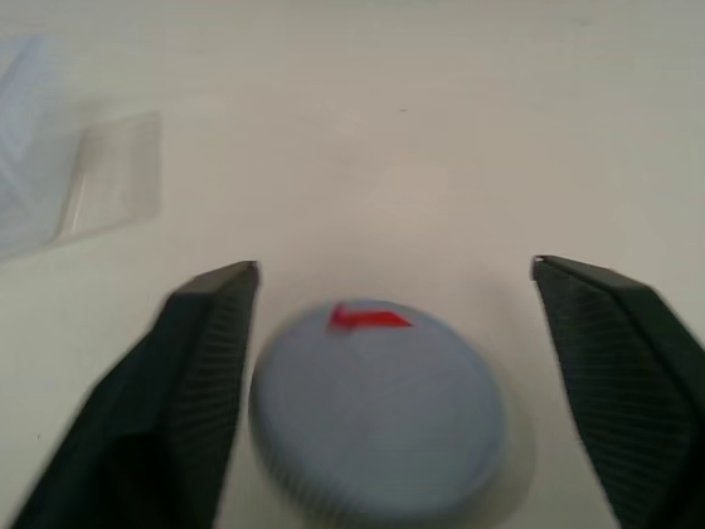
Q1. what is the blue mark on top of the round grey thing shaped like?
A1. the mark is red, not blue, and looks like an arrow

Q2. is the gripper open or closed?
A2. it's open

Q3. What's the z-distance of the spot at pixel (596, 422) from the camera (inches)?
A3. 3

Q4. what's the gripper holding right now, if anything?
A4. it doesn't look like it's holding anything.

